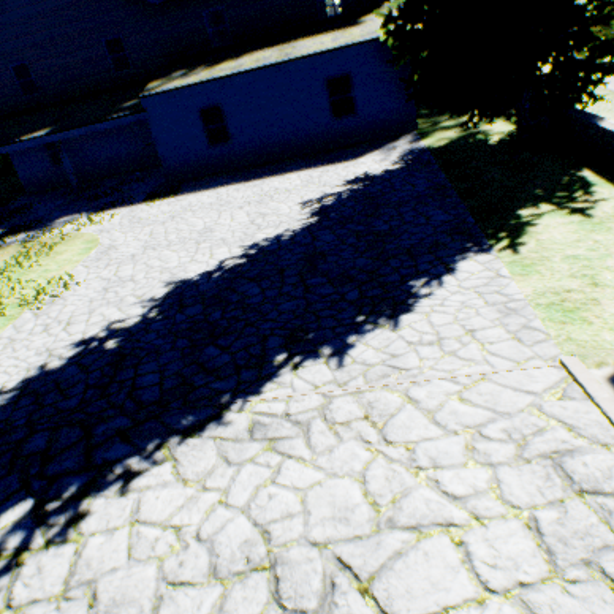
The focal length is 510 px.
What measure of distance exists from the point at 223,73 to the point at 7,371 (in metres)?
14.0

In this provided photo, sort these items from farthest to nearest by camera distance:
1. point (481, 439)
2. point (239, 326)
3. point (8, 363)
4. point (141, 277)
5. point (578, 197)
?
1. point (141, 277)
2. point (578, 197)
3. point (8, 363)
4. point (239, 326)
5. point (481, 439)

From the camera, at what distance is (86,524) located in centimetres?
534

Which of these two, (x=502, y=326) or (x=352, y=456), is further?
(x=502, y=326)

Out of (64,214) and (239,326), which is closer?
(239,326)

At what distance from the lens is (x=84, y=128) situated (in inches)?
777

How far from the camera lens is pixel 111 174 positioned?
25.7 m

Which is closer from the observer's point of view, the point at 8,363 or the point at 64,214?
the point at 8,363

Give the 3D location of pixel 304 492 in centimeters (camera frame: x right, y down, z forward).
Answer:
(-4, 185, 515)

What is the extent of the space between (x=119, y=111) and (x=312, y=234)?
12820 mm

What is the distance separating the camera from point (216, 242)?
41.5 ft

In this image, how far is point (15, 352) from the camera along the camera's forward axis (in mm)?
9546

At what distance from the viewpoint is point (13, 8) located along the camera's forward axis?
22199 mm

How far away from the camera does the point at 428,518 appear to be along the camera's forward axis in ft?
15.3

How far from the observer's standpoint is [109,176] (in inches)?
998

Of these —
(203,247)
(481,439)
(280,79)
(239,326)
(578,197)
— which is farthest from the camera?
(280,79)

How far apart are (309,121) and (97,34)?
11747 mm

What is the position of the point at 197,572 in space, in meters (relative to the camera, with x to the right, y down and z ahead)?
(-1.00, 2.38, 4.62)

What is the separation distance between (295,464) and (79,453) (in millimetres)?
2943

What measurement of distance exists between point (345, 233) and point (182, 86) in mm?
11410

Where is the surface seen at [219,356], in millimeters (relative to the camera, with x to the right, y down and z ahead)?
(-1383, 763, 7867)

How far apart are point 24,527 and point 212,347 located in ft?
11.7

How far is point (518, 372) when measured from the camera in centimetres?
617
